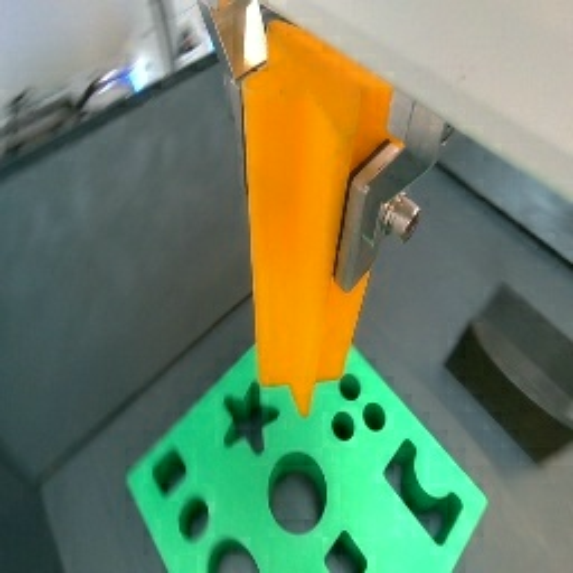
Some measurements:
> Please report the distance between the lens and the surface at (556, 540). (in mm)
331
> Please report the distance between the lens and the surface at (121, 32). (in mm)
803
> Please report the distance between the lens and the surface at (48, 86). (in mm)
733
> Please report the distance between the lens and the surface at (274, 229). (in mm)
159
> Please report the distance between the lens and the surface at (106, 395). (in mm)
385
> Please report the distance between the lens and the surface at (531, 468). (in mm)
360
